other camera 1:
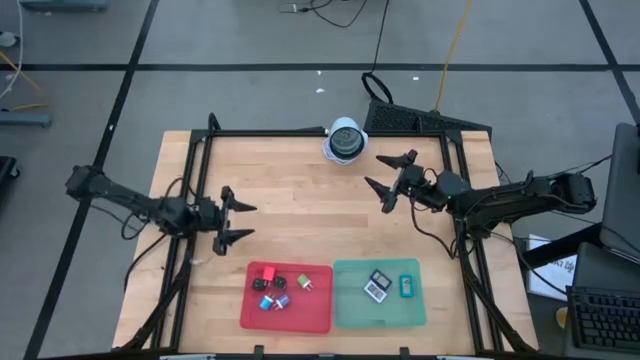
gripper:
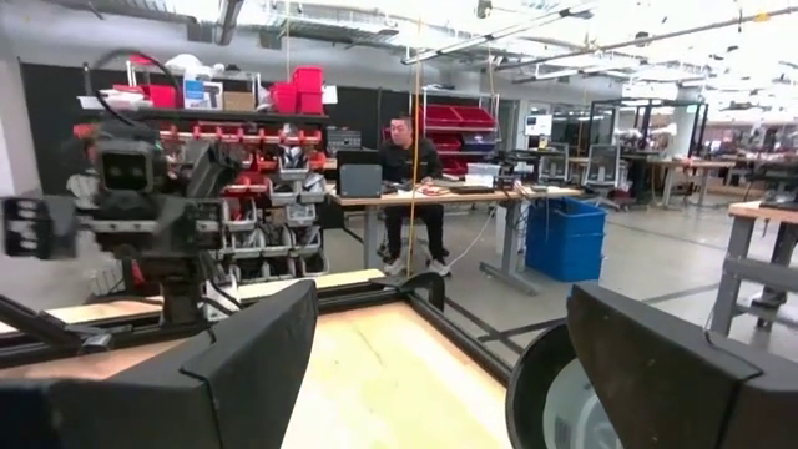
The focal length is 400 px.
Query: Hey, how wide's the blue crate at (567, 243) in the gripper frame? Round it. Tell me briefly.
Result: About 2 ft across.
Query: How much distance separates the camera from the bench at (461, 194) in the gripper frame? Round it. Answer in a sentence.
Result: The camera is 9 ft from the bench at (461, 194) in the gripper frame.
